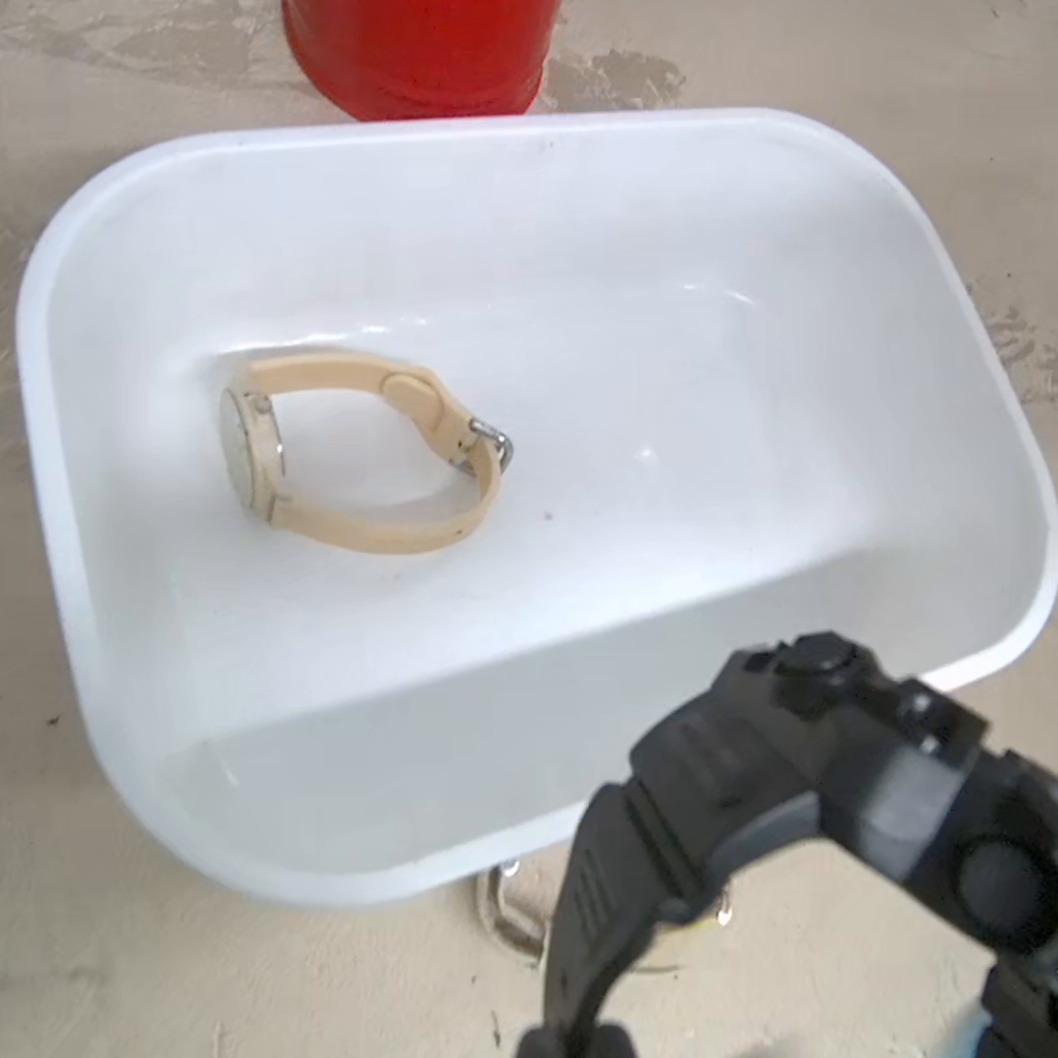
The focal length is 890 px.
What's the grasp width for the beige watch at x=456, y=433 in metres? Format: JSON
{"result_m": 0.075}
